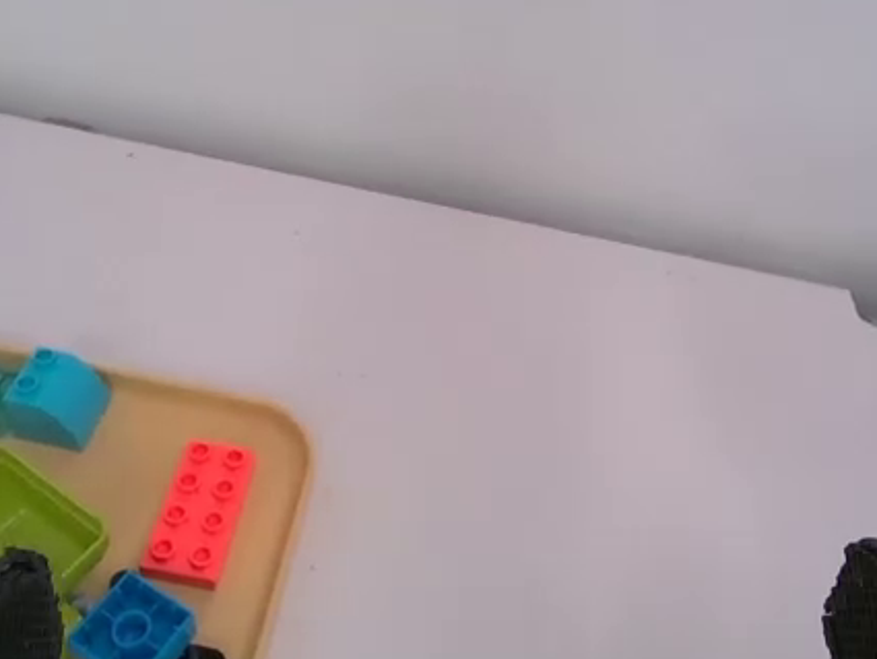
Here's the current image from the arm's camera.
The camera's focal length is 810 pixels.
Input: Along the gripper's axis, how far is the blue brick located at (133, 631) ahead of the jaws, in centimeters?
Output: Estimated 13.9 centimeters.
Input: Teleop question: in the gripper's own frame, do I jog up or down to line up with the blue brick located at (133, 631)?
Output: It's down in the gripper's frame.
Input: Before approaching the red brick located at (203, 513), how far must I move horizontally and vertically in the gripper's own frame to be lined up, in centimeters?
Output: The gripper should go 10.3 centimeters left and 16.2 centimeters down.
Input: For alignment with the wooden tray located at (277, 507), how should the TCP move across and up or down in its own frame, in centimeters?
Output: Move 7.5 centimeters left and 17.2 centimeters down.
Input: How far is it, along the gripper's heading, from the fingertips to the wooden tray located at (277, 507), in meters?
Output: About 0.215 meters, forward only.
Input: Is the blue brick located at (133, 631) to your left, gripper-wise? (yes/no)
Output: yes
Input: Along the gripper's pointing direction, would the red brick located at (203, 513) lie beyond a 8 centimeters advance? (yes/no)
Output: yes
